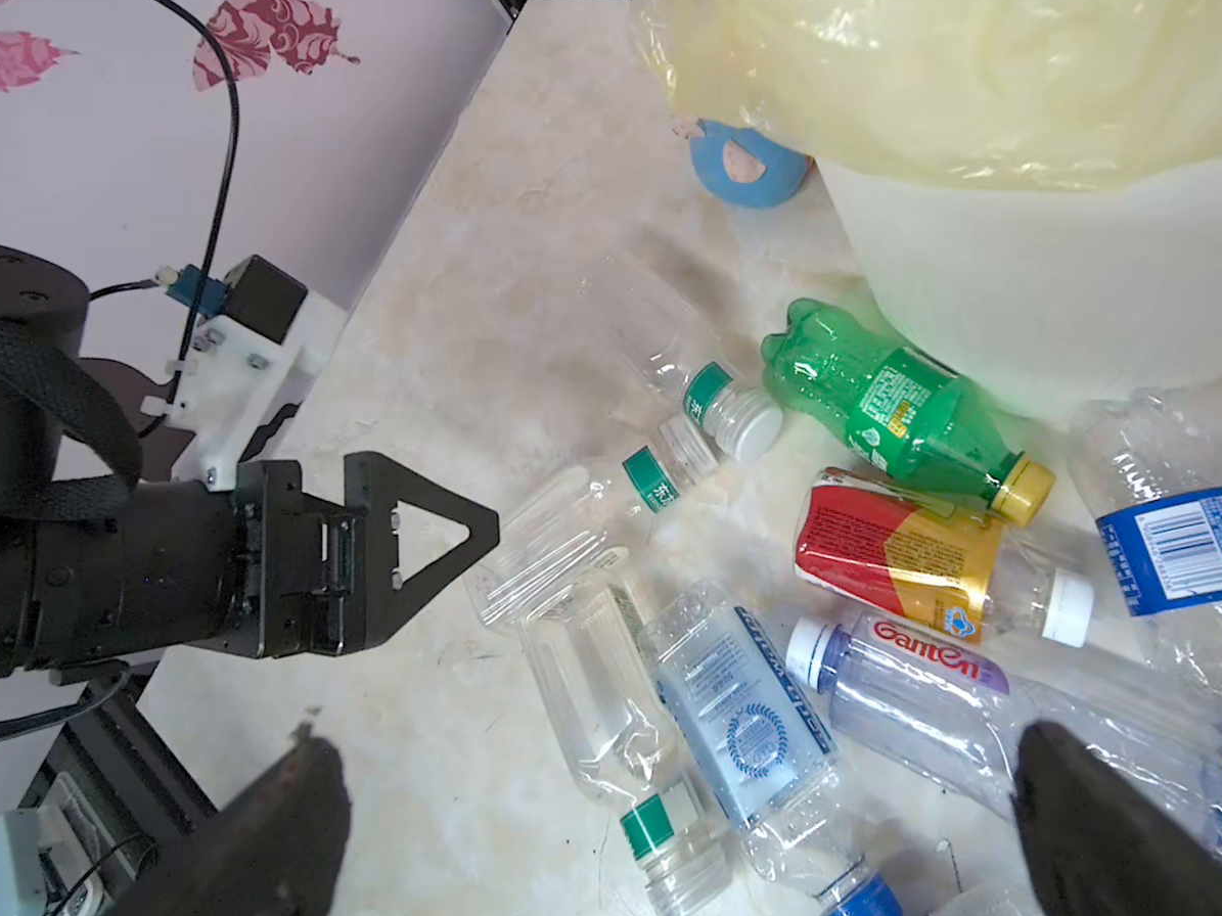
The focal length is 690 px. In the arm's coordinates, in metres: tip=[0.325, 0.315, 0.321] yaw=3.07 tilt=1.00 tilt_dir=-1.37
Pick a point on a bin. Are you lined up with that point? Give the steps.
Bin: pixel (1126, 34)
Spot straight below the gripper: (899, 757)
Offset right in the image ~ 0.087 m
Offset up in the image ~ 0.112 m
Image right, in the arm's axes = (cos(yaw), sin(yaw)) = (cos(3.07), sin(3.07)) = (-0.997, 0.072)
Image up, in the arm's axes = (-sin(yaw), cos(yaw)) = (-0.072, -0.997)
Move = offset right * image right + offset up * image up = 0.087 * (-0.997, 0.072) + 0.112 * (-0.072, -0.997) = (-0.095, -0.105) m
Target = tip + move = (0.325, 0.315) + (-0.095, -0.105) = (0.230, 0.210) m
Distance to move = sqrt((-0.095)**2 + (-0.105)**2) = 0.142 m
Lined up (within 0.02 m)? 0.142 >= 0.02, so no
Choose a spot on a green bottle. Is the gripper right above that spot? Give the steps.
Green bottle: pixel (901, 409)
Spot straight below the gripper: (899, 757)
Offset right in the image ~ 0.027 m
Offset up in the image ~ 0.145 m
Image right, in the arm's axes = (cos(yaw), sin(yaw)) = (cos(3.07), sin(3.07)) = (-0.997, 0.072)
Image up, in the arm's axes = (-sin(yaw), cos(yaw)) = (-0.072, -0.997)
Move = offset right * image right + offset up * image up = 0.027 * (-0.997, 0.072) + 0.145 * (-0.072, -0.997) = (-0.037, -0.143) m
Target = tip + move = (0.325, 0.315) + (-0.037, -0.143) = (0.288, 0.172) m
Distance to move = sqrt((-0.037)**2 + (-0.143)**2) = 0.148 m
Lined up (within 0.02 m)? 0.148 >= 0.02, so no
